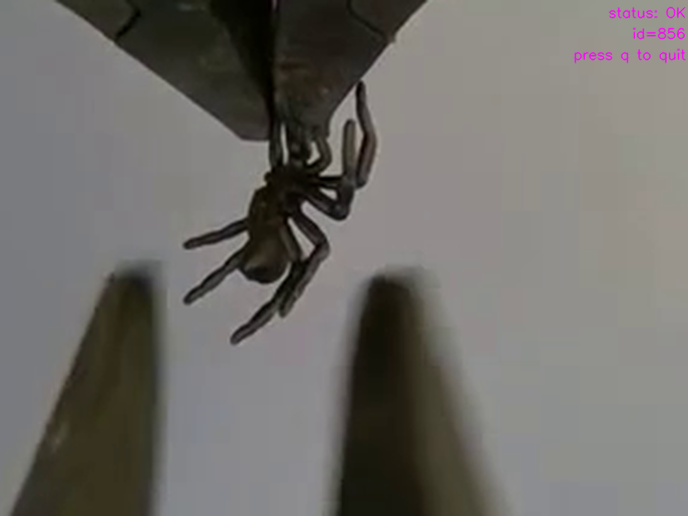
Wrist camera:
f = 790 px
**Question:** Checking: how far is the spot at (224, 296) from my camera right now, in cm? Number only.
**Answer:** 24.2

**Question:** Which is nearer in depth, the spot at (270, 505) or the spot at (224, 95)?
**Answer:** spot at (224, 95)

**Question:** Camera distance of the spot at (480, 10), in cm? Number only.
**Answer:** 24.7

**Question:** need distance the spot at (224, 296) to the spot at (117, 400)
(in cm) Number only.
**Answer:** 15.5

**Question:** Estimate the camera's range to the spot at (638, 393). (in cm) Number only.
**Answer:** 32.2

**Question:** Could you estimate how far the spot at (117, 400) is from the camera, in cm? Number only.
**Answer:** 8.8

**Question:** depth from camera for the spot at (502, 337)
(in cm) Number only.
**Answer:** 28.7

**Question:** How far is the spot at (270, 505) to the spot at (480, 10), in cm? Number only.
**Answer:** 17.8

